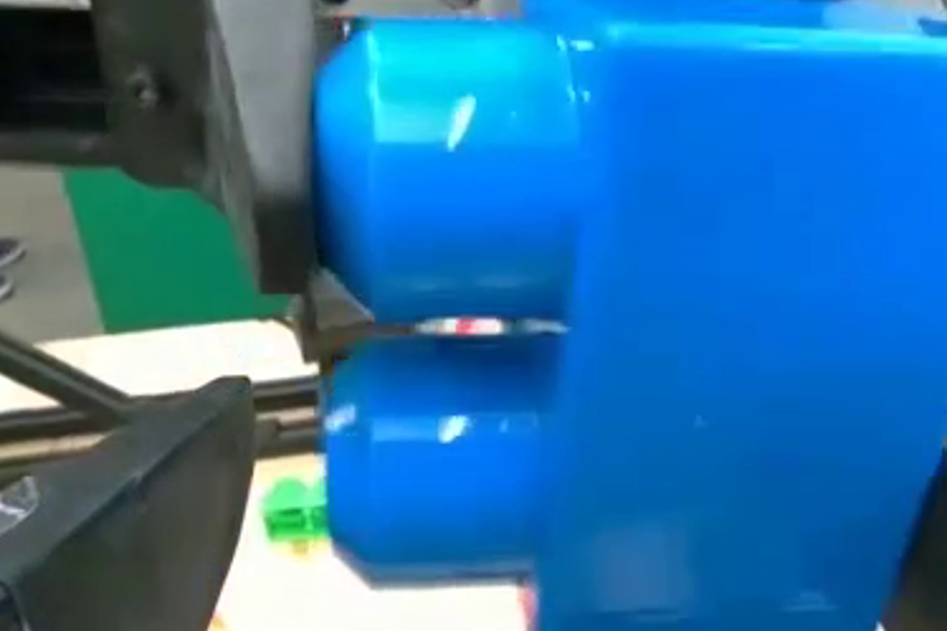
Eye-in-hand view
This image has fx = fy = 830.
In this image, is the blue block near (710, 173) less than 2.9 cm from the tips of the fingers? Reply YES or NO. NO.
